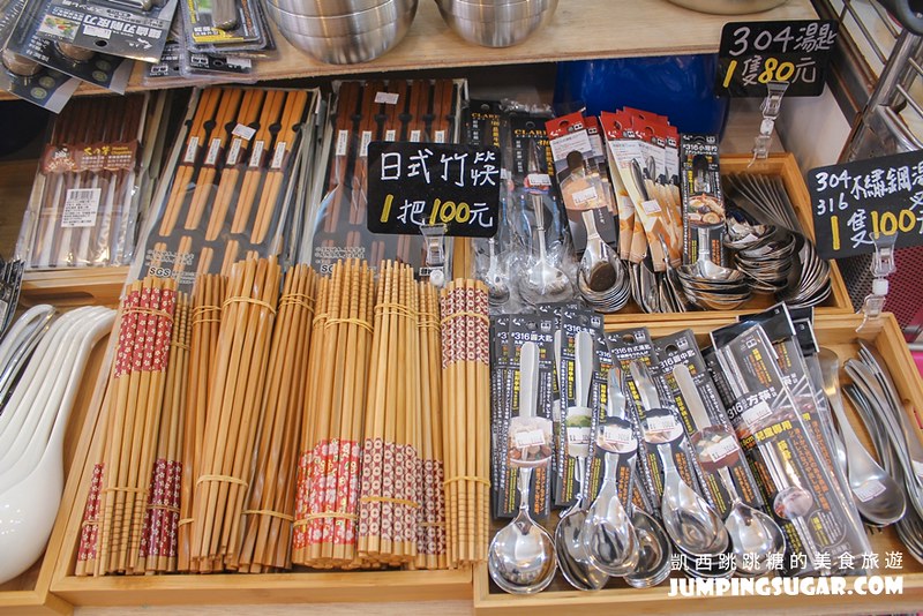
Along the viewing direction, how far away is the stainless steel spoon at x=578, y=511 in cm?
76.5 cm
Camera distance of the spot at x=582, y=135 in cm?
99.1 cm
Guess how far the chopstick package at x=229, y=182 is from the lens. Give it in cm.
95.2 cm
Looking at this photo, what's the depth of the packaged kitchen utensil at x=786, y=456 in cm?
77.4 cm
The packaged chopsticks at x=233, y=412 — depth in cm?
76.0 cm
